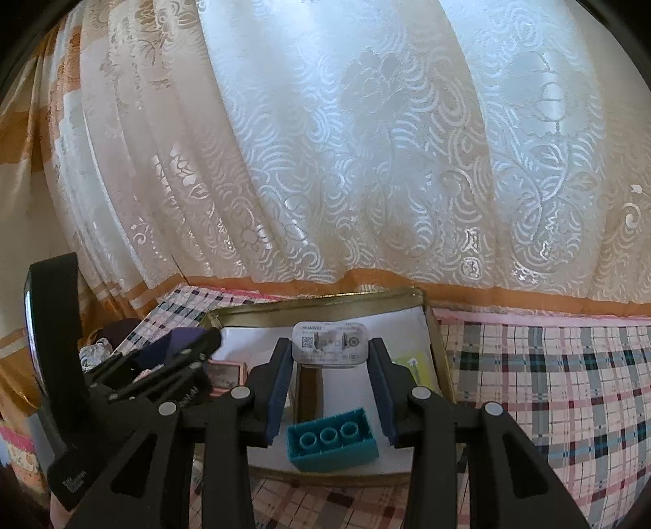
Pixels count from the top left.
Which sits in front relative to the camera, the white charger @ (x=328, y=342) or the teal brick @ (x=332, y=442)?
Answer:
white charger
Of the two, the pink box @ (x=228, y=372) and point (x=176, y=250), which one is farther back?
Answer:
point (x=176, y=250)
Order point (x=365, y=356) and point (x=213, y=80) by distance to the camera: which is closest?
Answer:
point (x=365, y=356)
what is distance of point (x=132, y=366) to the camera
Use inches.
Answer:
5.7
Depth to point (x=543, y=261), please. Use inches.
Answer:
8.0
